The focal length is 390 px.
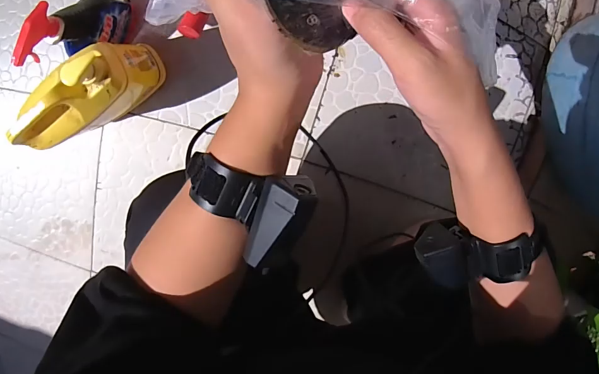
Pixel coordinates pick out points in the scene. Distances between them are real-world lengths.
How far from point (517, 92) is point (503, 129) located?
0.272ft

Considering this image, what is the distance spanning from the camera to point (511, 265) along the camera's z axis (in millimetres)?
257

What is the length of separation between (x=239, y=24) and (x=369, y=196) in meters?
0.578

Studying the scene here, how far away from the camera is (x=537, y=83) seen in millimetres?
663

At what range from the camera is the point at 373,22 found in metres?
0.196

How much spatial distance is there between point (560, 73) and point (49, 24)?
2.475ft

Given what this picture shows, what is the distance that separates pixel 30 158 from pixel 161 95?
0.378 metres

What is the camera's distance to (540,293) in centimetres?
26.3

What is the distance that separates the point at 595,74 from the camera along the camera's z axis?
41.4cm

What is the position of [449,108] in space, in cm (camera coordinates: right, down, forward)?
(8.7, -4.7, 21.0)

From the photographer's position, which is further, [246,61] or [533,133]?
[533,133]

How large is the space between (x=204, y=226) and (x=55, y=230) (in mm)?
699

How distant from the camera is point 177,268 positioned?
0.287 m

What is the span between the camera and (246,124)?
25.6 centimetres

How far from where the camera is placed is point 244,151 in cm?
26.2

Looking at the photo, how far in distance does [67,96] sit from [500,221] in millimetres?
501

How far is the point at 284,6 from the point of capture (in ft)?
0.637

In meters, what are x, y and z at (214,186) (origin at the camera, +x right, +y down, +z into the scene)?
(-0.058, -0.001, 0.264)

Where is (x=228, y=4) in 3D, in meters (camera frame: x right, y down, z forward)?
(-0.037, -0.104, 0.198)
